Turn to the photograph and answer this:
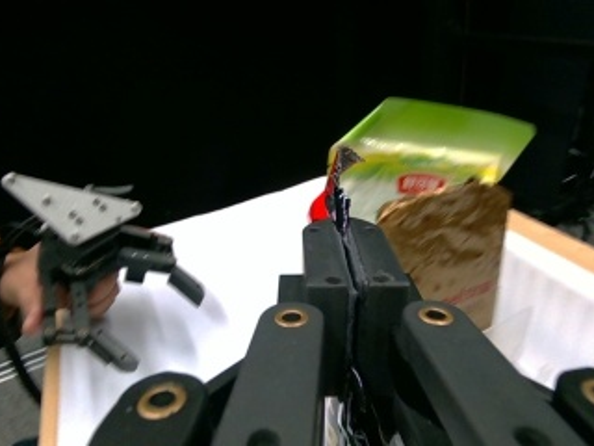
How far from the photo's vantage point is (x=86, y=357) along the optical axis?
1.259 feet

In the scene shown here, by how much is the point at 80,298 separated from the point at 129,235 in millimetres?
71

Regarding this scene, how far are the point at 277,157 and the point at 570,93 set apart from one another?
1.027 m

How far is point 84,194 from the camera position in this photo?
0.321m

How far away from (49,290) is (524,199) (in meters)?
1.727

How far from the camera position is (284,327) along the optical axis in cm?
6.7

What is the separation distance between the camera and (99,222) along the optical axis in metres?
0.316

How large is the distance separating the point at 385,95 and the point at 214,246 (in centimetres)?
117.3

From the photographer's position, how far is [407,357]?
0.225 feet

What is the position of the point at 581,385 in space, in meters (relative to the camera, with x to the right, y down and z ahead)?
(0.038, 0.022, 0.053)

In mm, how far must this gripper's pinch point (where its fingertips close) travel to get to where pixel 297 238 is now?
411

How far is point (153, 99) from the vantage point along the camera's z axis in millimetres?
1140

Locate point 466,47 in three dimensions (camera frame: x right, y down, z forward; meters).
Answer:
(0.573, -0.592, 1.341)

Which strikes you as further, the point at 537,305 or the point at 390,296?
the point at 537,305

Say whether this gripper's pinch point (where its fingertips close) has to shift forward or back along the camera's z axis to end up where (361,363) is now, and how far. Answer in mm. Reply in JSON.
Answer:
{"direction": "back", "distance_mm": 32}

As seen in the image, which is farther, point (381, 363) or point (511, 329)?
point (511, 329)

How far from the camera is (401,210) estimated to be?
0.741ft

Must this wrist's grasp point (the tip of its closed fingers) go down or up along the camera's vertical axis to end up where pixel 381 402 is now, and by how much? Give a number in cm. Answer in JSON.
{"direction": "down", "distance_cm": 3.0}

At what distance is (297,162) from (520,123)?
1.167m

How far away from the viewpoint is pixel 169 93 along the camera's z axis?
3.792 ft

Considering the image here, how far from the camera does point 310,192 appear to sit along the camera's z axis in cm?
62.9

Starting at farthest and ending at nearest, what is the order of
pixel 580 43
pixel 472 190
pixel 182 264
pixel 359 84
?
pixel 359 84, pixel 580 43, pixel 182 264, pixel 472 190

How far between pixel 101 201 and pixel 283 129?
3.600 feet

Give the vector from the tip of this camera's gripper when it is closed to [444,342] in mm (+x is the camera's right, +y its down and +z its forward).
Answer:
(12, 12, -50)

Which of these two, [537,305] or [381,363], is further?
[537,305]

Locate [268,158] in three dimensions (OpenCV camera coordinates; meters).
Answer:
(-0.098, -0.221, 1.395)

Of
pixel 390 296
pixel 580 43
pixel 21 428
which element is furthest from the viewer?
pixel 21 428
